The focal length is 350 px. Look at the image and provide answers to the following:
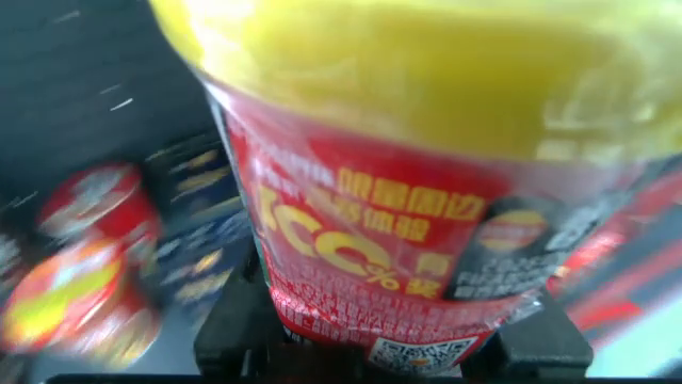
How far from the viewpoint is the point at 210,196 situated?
472 millimetres

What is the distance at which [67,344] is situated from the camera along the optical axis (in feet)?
0.902

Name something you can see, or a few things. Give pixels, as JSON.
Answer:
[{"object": "yellow-lidded cup", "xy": [404, 213]}]

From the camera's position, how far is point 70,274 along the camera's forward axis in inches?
12.03

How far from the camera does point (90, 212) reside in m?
0.356

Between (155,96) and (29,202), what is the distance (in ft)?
0.626

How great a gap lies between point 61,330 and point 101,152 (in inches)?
8.53

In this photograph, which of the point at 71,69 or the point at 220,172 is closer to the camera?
the point at 71,69

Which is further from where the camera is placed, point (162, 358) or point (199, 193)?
point (199, 193)

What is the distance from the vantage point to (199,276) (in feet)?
1.057

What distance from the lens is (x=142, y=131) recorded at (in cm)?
41.4

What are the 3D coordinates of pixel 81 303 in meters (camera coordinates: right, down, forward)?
(-0.214, 0.086, 0.286)

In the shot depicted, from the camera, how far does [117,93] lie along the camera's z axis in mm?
376

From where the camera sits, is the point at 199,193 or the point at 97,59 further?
the point at 199,193

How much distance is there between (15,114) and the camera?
34.4 cm

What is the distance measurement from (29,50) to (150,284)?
0.793ft

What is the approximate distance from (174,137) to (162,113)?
0.034 m

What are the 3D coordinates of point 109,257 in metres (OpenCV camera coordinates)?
(-0.209, 0.053, 0.313)
